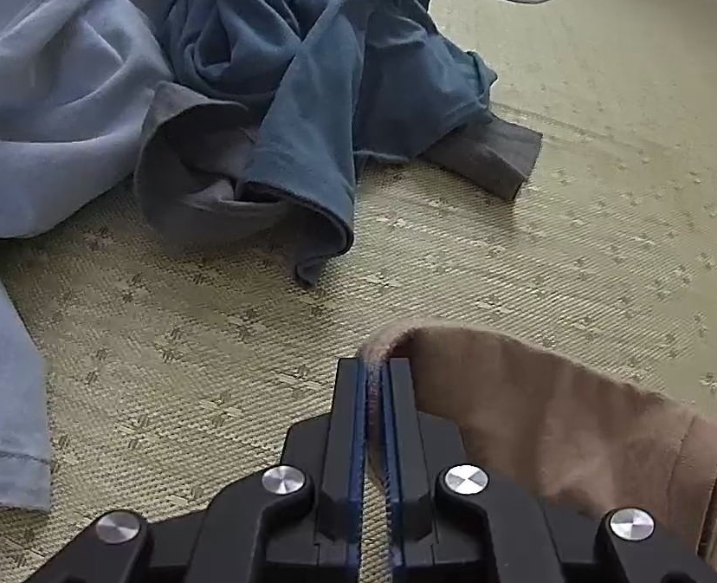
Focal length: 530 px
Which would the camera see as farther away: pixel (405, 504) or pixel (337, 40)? pixel (337, 40)
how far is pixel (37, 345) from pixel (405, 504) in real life 214mm
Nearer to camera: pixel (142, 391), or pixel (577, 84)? pixel (142, 391)
